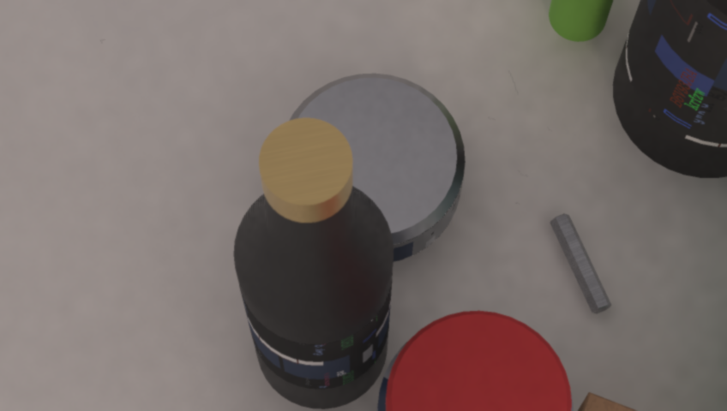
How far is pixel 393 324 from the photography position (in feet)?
2.369

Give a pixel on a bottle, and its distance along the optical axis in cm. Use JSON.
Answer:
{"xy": [315, 269], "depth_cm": 55.1}

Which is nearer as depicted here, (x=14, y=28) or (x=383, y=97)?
(x=383, y=97)

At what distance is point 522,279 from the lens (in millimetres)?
730

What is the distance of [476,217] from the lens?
2.427 ft

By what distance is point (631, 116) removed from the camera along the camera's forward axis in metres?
0.737

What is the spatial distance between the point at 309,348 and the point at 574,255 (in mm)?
171

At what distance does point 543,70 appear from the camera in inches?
30.13

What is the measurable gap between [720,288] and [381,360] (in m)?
0.163

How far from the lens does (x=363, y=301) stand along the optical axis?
577 millimetres

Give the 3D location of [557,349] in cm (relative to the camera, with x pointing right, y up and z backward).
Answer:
(8.9, -6.6, -71.8)

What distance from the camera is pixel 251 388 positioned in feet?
2.335

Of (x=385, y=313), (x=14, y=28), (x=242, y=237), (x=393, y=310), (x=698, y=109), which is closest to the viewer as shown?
(x=242, y=237)

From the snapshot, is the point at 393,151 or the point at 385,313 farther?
the point at 393,151

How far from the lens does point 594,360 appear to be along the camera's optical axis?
71.7 centimetres

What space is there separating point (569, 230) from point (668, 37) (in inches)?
4.54

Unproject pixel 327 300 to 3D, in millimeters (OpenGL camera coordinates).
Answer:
(-13, -34, -566)

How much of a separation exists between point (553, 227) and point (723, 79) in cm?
12.1
